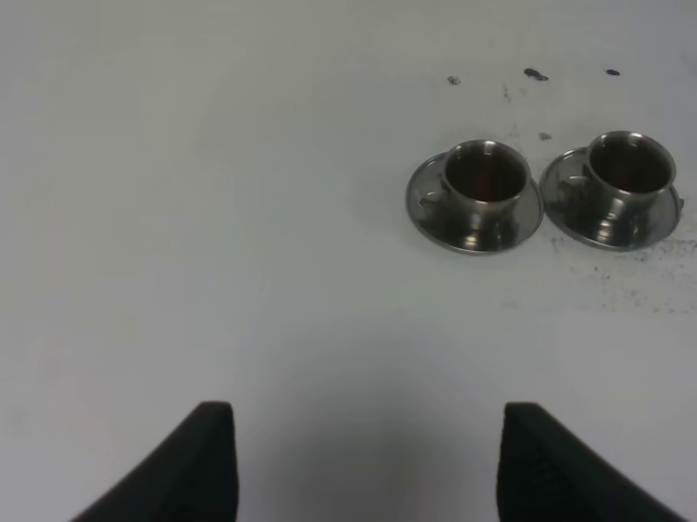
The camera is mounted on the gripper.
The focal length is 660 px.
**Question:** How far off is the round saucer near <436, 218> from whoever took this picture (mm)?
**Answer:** Approximately 448 mm

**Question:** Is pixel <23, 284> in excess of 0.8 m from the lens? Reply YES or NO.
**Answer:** NO

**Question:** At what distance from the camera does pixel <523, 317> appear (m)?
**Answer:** Approximately 0.416 m

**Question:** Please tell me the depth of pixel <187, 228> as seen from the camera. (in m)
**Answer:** Approximately 0.449 m

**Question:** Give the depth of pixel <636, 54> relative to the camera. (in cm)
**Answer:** Approximately 57.2 cm

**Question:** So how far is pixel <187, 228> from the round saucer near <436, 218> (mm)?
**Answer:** Approximately 169 mm

